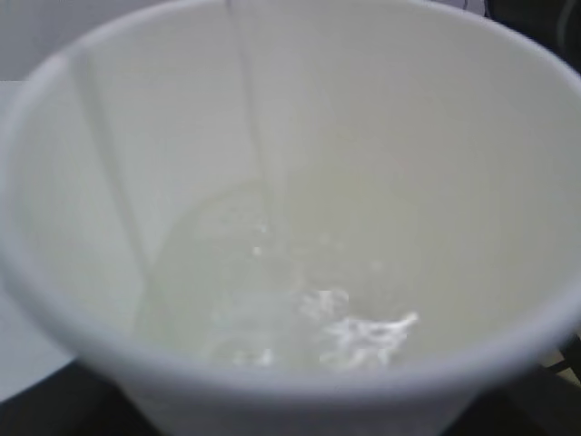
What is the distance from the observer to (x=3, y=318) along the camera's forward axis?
260 millimetres

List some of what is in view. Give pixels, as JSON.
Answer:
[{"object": "cup", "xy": [83, 182]}]

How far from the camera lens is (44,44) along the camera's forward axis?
22.65 inches

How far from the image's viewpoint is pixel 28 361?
24.0cm

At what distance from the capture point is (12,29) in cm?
55.9

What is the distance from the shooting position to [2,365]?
23.8cm
